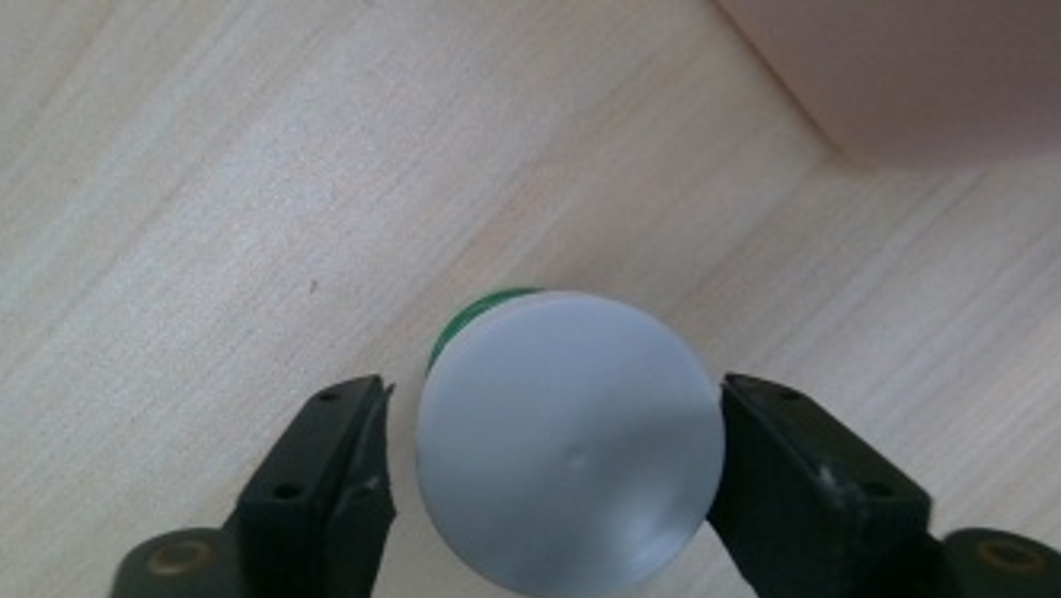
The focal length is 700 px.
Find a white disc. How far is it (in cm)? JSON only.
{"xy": [573, 430], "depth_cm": 7.7}
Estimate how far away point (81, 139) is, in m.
0.128
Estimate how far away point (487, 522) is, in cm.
9.4
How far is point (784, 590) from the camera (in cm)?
8.1
